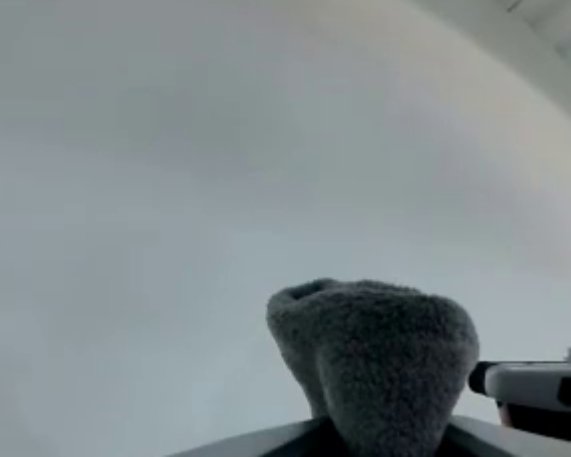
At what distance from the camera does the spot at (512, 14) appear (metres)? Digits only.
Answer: 1.064
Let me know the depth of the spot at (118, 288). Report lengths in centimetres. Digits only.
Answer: 44.2
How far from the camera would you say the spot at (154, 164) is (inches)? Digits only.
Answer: 20.1
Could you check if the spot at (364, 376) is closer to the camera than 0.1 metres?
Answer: yes
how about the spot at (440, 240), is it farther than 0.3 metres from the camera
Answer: yes
